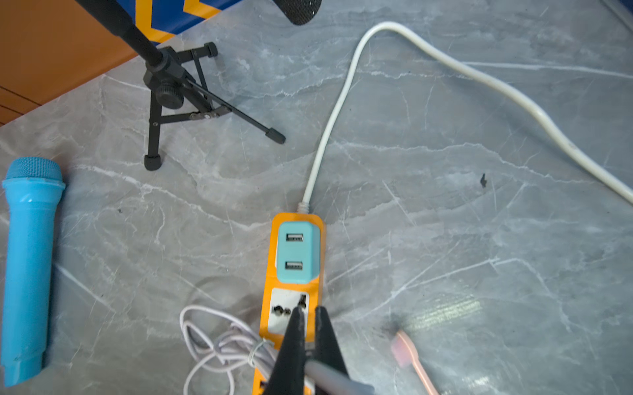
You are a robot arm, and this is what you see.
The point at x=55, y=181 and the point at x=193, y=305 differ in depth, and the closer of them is the point at x=193, y=305.
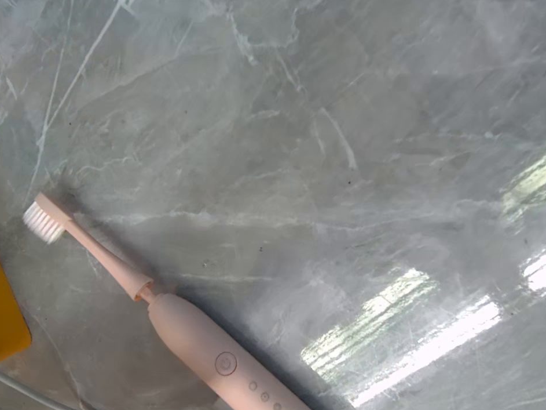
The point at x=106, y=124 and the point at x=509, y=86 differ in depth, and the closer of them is the point at x=509, y=86.
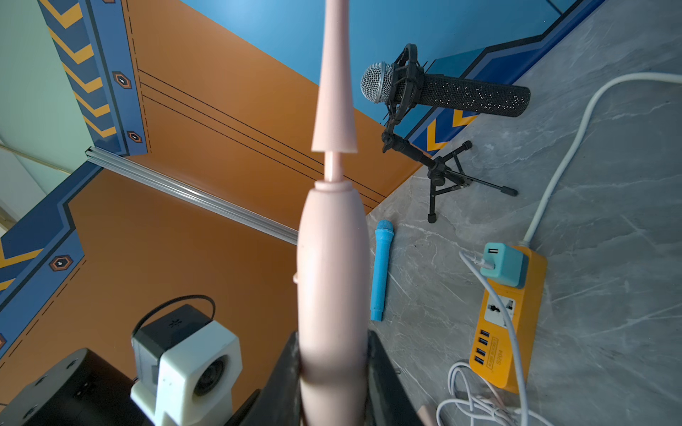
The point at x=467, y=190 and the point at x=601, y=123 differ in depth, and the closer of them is the point at x=601, y=123.
